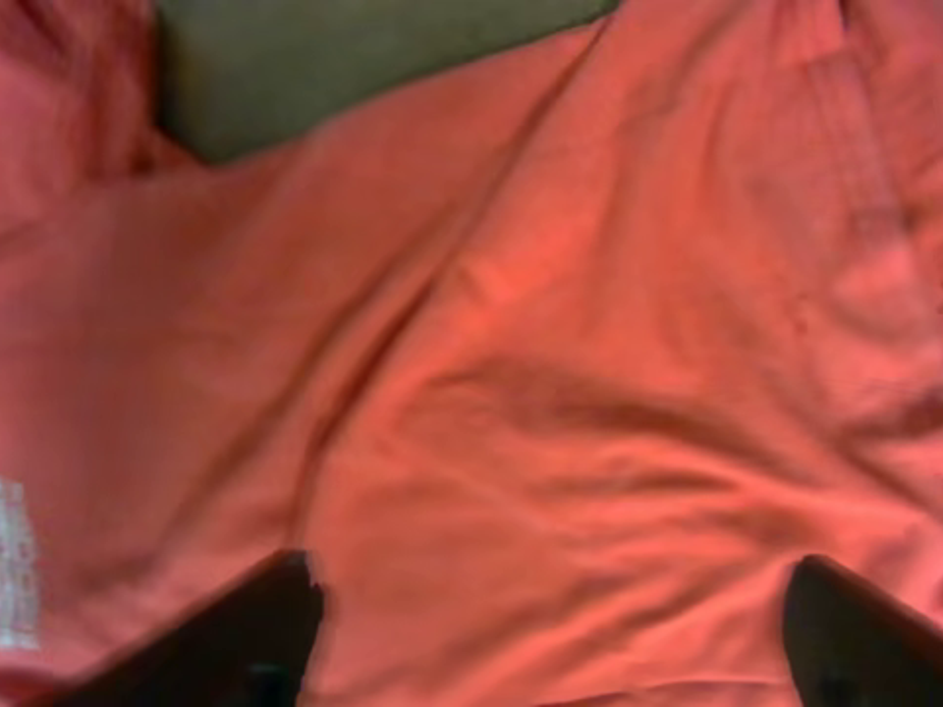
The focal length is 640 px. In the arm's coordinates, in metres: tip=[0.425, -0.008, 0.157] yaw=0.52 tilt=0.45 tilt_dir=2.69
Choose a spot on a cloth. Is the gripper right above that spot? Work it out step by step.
Cloth: pixel (655, 321)
Where the gripper would land: (661, 419)
Offset right in the image: about -0.003 m
Offset up in the image: about 0.039 m
Image right, in the arm's axes = (cos(yaw), sin(yaw)) = (cos(0.52), sin(0.52)) = (0.868, 0.497)
Image up, in the arm's axes = (-sin(yaw), cos(yaw)) = (-0.497, 0.868)
Move = offset right * image right + offset up * image up = -0.003 * (0.868, 0.497) + 0.039 * (-0.497, 0.868) = (-0.022, 0.032) m
Target = tip + move = (0.425, -0.008) + (-0.022, 0.032) = (0.403, 0.024) m
Distance to move = sqrt((-0.022)^2 + 0.032^2) = 0.039 m
Lined up (within 0.02 m)? 0.039 >= 0.02, so no
